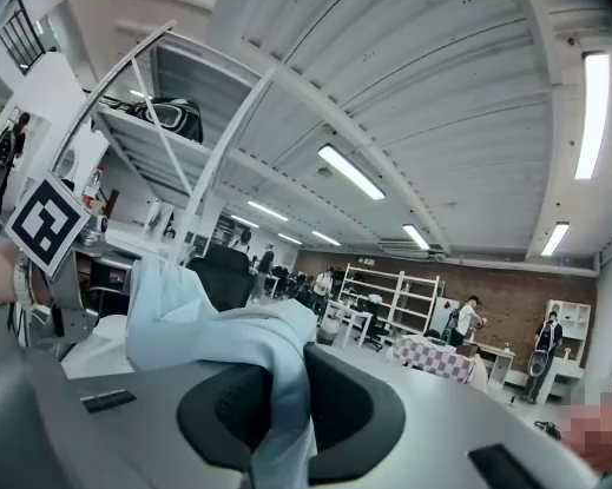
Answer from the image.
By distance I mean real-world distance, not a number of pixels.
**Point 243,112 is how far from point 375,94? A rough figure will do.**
5 feet

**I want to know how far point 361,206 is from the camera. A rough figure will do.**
12 feet

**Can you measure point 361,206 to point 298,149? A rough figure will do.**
6 feet

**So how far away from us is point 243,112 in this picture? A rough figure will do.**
2 feet

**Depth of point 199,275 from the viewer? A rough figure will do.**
4 feet

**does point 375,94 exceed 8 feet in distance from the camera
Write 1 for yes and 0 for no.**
0

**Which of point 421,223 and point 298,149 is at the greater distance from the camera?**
point 421,223

